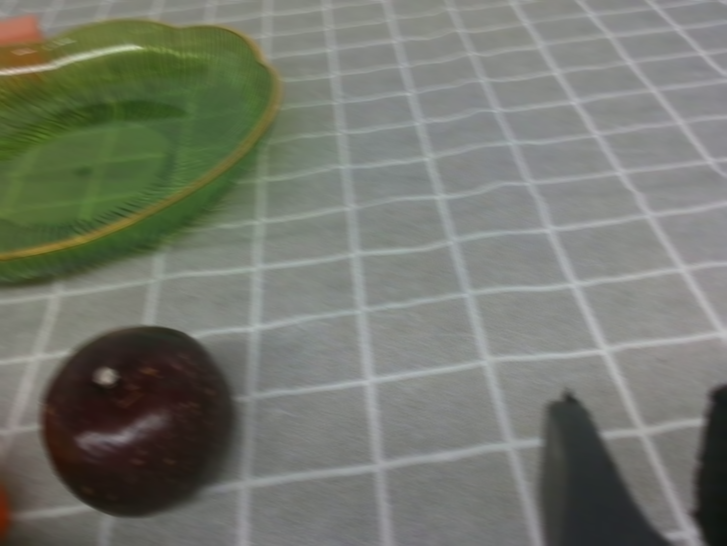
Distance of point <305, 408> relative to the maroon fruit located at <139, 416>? 7.2 cm
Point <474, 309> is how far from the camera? 30.6 cm
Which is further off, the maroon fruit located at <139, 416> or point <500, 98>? Point <500, 98>
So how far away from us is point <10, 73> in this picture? 45.3 cm
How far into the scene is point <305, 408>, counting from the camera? 27.5 cm
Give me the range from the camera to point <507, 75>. 46.4 cm
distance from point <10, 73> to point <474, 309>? 34.6 cm
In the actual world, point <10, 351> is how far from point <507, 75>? 34.1 cm
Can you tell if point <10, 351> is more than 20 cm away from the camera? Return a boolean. True
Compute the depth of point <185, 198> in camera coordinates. 34.1 cm
